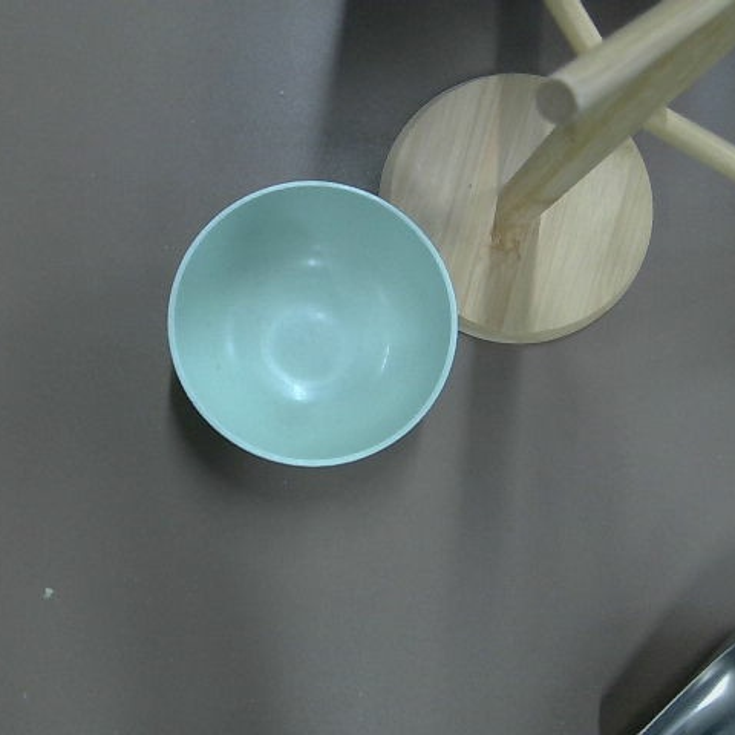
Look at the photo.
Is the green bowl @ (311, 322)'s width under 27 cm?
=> Yes
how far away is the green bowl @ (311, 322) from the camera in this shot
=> The distance between the lens and the green bowl @ (311, 322) is 37.5 cm.
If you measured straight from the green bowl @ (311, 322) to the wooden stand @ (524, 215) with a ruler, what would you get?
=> The distance from the green bowl @ (311, 322) to the wooden stand @ (524, 215) is 12.2 cm.
